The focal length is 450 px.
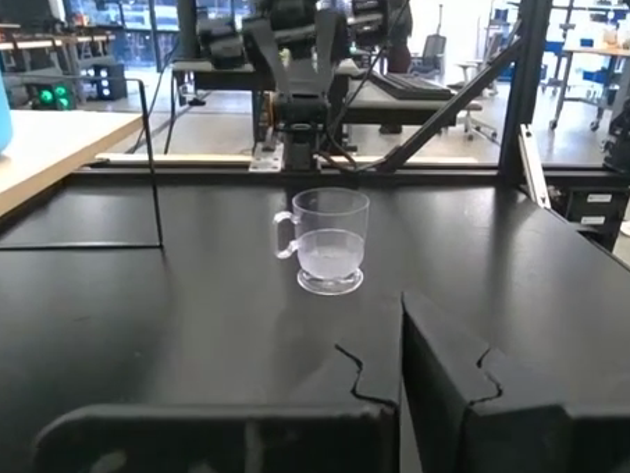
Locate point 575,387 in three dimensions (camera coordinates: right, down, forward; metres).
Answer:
(0.192, 0.112, 0.313)

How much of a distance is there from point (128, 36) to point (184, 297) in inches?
191.27

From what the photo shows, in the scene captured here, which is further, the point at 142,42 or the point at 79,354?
the point at 142,42

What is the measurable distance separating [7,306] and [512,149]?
71.1 cm

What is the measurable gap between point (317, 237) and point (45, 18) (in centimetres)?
499.0

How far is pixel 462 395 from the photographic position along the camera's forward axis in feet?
0.198

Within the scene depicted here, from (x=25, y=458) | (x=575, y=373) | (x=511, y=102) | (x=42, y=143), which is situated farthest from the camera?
(x=511, y=102)

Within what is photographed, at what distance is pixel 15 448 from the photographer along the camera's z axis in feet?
0.934

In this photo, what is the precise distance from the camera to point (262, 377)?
0.334 metres

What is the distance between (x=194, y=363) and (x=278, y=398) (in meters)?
0.077

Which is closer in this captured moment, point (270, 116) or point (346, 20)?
point (346, 20)

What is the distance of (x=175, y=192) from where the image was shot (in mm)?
689

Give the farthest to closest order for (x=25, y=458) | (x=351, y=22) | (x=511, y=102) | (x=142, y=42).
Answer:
(x=142, y=42), (x=511, y=102), (x=351, y=22), (x=25, y=458)

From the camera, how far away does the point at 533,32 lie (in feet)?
2.157

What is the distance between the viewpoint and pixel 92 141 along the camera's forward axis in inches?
14.57

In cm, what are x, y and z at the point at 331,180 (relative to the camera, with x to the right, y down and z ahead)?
(2.9, -9.3, 74.8)

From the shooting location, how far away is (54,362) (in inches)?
13.95

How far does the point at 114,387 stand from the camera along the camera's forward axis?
1.081ft

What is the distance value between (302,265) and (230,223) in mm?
178

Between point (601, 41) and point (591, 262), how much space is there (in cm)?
466.6

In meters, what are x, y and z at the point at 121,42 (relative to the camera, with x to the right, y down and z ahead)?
(-1.868, -1.890, 4.550)

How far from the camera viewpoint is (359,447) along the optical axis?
0.118 feet

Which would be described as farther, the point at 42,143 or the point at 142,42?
the point at 142,42
